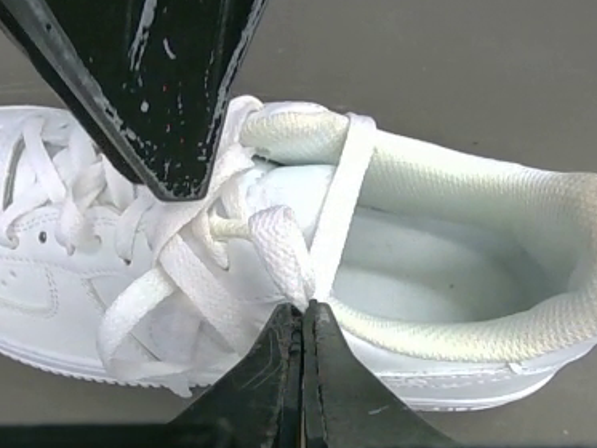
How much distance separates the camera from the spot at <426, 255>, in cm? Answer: 24 cm from the camera.
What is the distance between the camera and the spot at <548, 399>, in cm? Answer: Approximately 25 cm.
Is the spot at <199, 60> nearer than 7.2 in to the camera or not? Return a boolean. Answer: True
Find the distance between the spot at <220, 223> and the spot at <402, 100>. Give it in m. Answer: My estimate is 0.17 m.
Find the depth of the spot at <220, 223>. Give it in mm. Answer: I'd estimate 160 mm.
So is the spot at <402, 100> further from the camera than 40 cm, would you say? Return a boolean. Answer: False
